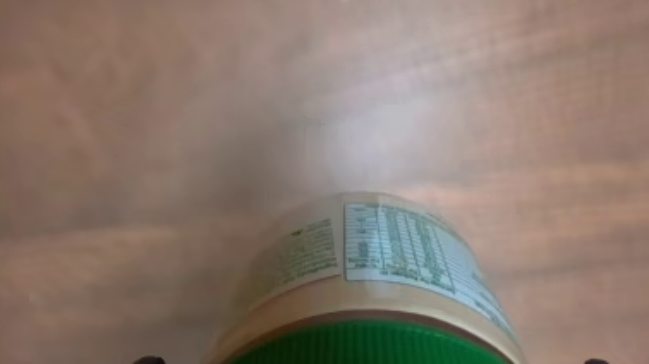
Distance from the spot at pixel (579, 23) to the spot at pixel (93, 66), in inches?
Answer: It's about 14.6 in.
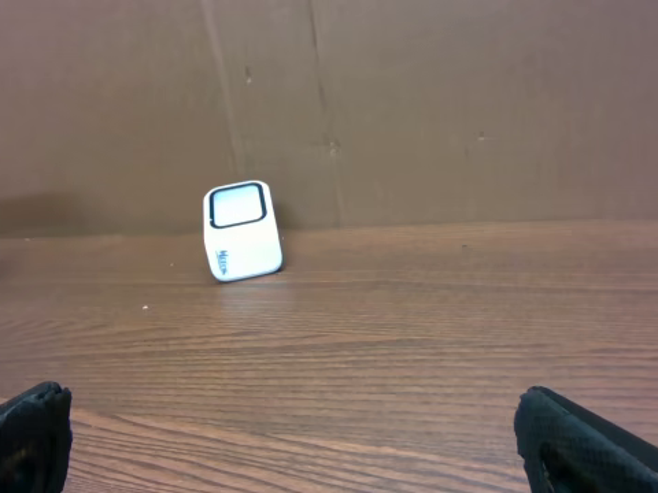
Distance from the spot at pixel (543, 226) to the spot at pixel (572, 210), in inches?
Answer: It's about 1.6 in.
